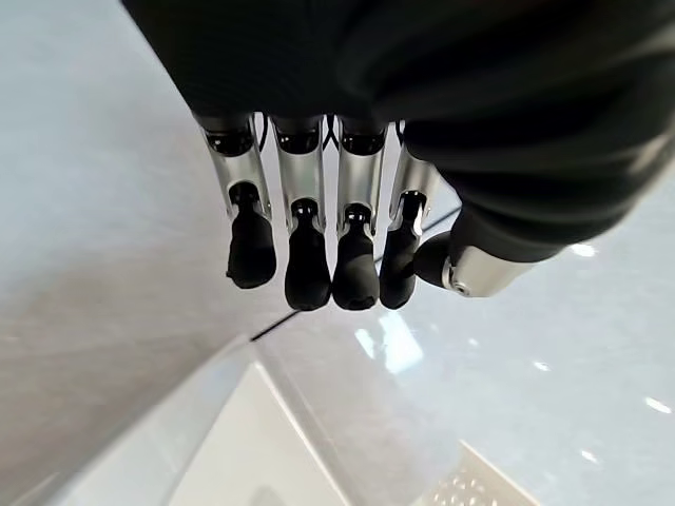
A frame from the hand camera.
Input: Please tell me the depth of the surface at (360, 157) as seen from the camera.
Output: 13.9 cm
Input: What's the range from the camera to the surface at (559, 302)?
Output: 54.8 cm
Input: Give the 3D distance separating the surface at (94, 303) and the surface at (539, 256).
Output: 48.4 cm
